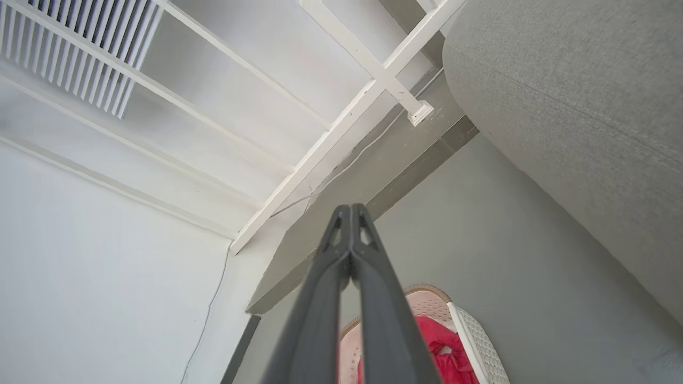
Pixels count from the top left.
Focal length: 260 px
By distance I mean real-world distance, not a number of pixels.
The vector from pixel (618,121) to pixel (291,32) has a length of eighty-eight centimetres.
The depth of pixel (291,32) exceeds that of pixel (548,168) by fifty-eight centimetres.
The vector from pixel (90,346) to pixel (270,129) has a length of ninety-four centimetres.
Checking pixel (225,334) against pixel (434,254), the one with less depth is pixel (434,254).
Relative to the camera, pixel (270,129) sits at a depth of one hundred one centimetres.
